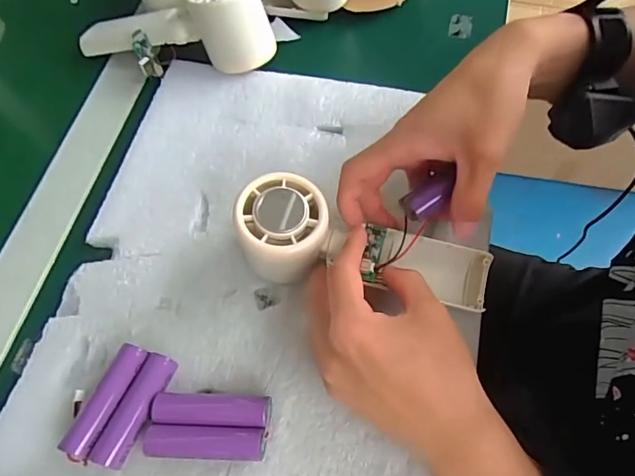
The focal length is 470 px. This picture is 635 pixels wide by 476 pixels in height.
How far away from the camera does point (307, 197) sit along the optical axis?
294 millimetres

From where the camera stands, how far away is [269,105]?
0.396 meters

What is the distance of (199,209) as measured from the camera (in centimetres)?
36.2

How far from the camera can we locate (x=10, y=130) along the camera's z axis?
785mm

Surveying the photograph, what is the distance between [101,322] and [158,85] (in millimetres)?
204

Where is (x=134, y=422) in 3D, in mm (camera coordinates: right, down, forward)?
(-104, 108, 280)

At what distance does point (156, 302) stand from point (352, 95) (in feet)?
0.713

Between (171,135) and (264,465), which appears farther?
(171,135)

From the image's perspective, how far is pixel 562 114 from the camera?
0.294 metres

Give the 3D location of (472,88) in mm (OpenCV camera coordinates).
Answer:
(89, -85, 264)

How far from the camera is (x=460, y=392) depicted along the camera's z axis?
8.73 inches

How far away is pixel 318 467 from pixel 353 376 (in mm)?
72

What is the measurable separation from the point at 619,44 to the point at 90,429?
0.400 metres

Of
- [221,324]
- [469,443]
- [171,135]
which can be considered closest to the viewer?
[469,443]

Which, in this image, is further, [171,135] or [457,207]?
[171,135]

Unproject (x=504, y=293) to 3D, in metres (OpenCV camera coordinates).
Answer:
(0.212, 0.063, 0.499)

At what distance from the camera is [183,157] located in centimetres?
38.2

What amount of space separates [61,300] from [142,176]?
0.103 metres

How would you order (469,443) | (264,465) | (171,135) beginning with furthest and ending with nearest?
(171,135)
(264,465)
(469,443)

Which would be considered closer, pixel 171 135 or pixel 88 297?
pixel 88 297

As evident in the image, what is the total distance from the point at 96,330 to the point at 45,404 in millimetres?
51

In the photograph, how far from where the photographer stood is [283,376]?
294mm

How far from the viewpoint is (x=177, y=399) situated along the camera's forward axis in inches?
11.13
